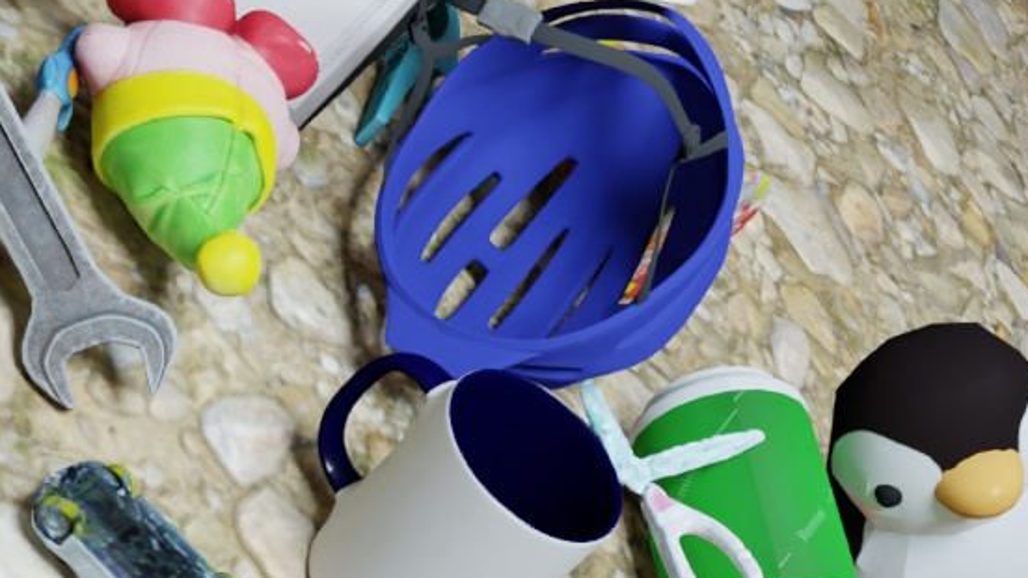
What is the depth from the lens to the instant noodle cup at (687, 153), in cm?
89.9
